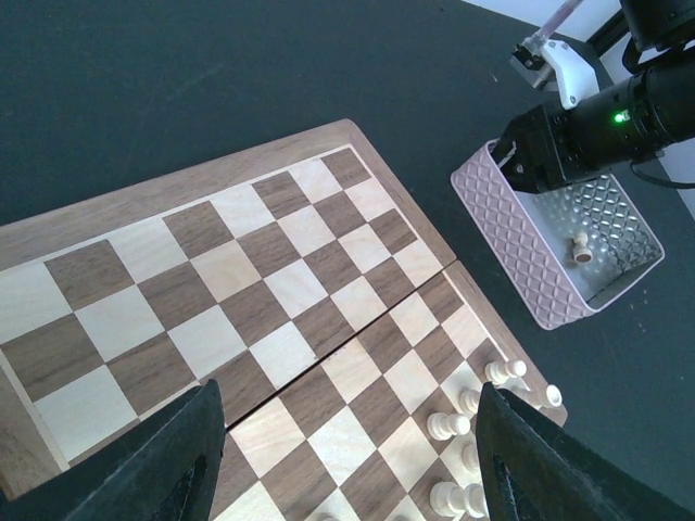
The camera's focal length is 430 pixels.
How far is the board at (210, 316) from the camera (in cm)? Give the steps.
Physical span: about 14.5 cm
Edge pixels: (164, 177), (243, 416)
Span in pixels = sqrt((243 - 164)^2 + (416 - 177)^2) = 252 px
Depth = focal length * physical span / span in pixels = 430 * 14.5 / 252 = 24.7 cm
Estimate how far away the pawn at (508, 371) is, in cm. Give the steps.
Physical span: about 2.7 cm
Edge pixels: (486, 373), (526, 371)
Span in pixels = sqrt((526 - 486)^2 + (373 - 371)^2) = 40 px
Depth = focal length * physical span / span in pixels = 430 * 2.7 / 40 = 29.0 cm
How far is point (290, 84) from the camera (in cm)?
36.6
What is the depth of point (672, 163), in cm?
67.5
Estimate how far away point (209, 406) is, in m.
0.086
